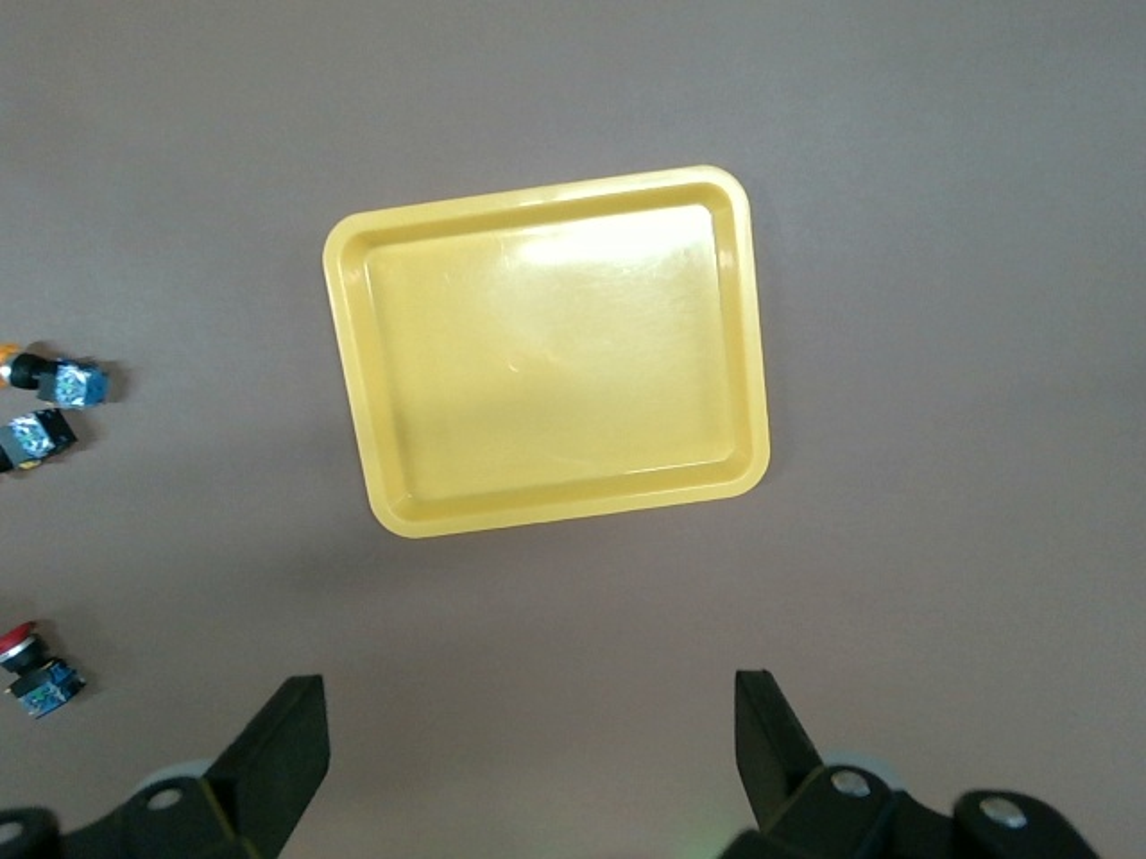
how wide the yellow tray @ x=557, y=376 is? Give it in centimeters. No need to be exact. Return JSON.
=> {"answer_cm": 33}
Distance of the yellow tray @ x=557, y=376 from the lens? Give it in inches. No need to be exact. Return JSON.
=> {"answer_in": 23}
